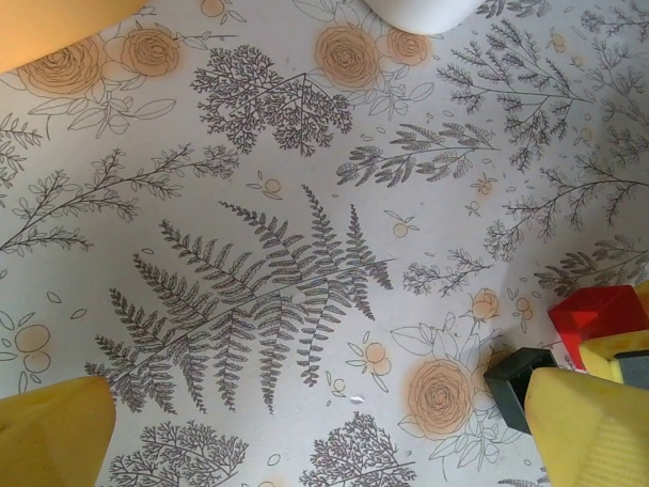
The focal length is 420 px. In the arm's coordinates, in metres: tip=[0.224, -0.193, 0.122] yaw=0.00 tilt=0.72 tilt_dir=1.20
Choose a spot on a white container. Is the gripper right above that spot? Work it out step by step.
White container: at (417, 9)
Spot straight below the gripper: (249, 362)
Offset right in the picture ≈ 0.082 m
Offset up in the picture ≈ 0.181 m
Picture right, in the arm's axes = (cos(yaw), sin(yaw)) = (cos(0.00), sin(0.00)) = (1.000, 0.000)
Picture up, in the arm's axes = (-sin(yaw), cos(yaw)) = (0.000, 1.000)
Move = offset right × picture right + offset up × picture up = 0.082 × (1.000, 0.000) + 0.181 × (0.000, 1.000) = (0.082, 0.181) m
Target = tip + move = (0.224, -0.193) + (0.082, 0.181) = (0.306, -0.012) m
Length of the move = √(0.082² + 0.181²) = 0.199 m
Lined up (within 0.02 m)? 0.199 ≥ 0.02, so no
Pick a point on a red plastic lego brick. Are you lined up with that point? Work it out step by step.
Red plastic lego brick: at (596, 311)
Spot straight below the gripper: (249, 362)
Offset right in the picture ≈ 0.184 m
Offset up in the picture ≈ 0.021 m
Picture right, in the arm's axes = (cos(yaw), sin(yaw)) = (cos(0.00), sin(0.00)) = (1.000, 0.000)
Picture up, in the arm's axes = (-sin(yaw), cos(yaw)) = (0.000, 1.000)
Move = offset right × picture right + offset up × picture up = 0.184 × (1.000, 0.000) + 0.021 × (0.000, 1.000) = (0.184, 0.021) m
Target = tip + move = (0.224, -0.193) + (0.184, 0.021) = (0.408, -0.172) m
Length of the move = √(0.184² + 0.021²) = 0.185 m
Lined up (within 0.02 m)? 0.185 ≥ 0.02, so no
